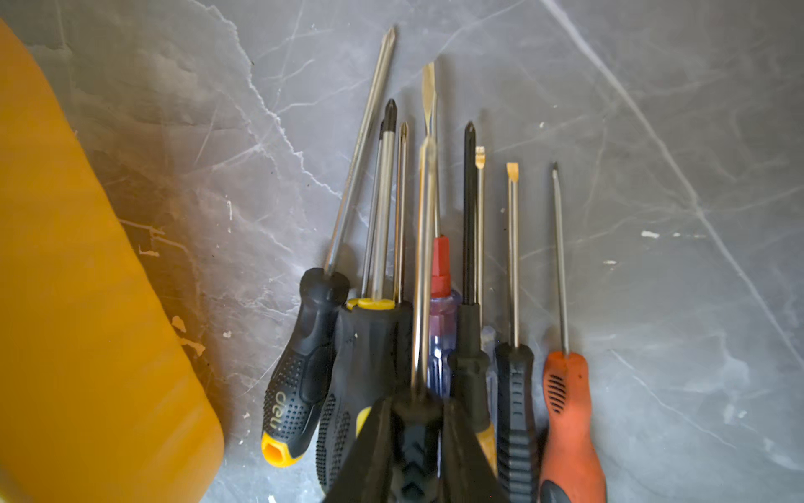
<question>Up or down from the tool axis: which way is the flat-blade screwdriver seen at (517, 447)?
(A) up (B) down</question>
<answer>(B)</answer>
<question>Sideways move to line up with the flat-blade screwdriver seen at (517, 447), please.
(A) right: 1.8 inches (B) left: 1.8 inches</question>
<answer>(A)</answer>
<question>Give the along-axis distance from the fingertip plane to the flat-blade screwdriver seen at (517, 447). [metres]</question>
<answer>0.008 metres</answer>
